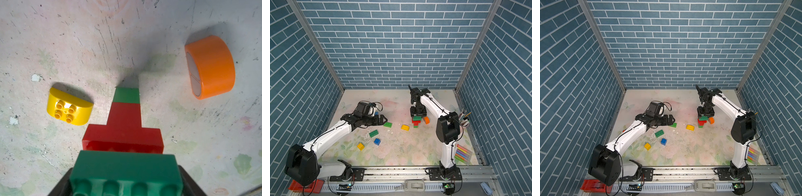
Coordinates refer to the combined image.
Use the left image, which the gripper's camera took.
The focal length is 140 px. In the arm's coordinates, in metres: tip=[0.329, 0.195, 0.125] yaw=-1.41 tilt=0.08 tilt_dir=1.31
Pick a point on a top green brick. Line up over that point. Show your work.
Top green brick: at (125, 168)
Where the gripper would land: (122, 172)
Offset right in the image ≈ 0.003 m
Offset up in the image ≈ 0.018 m
Image right, in the arm's axes = (cos(yaw), sin(yaw)) = (cos(-1.41), sin(-1.41)) = (0.160, -0.987)
Image up, in the arm's axes = (-sin(yaw), cos(yaw)) = (0.987, 0.160)
Move = offset right × image right + offset up × image up = 0.003 × (0.160, -0.987) + 0.018 × (0.987, 0.160) = (0.018, 0.000) m
New position = tip + move = (0.329, 0.195) + (0.018, 0.000) = (0.347, 0.195) m
Length of the move = √(0.018² + 0.000²) = 0.018 m
Lined up before the move (within 0.02 m)? 0.018 < 0.02, so yes
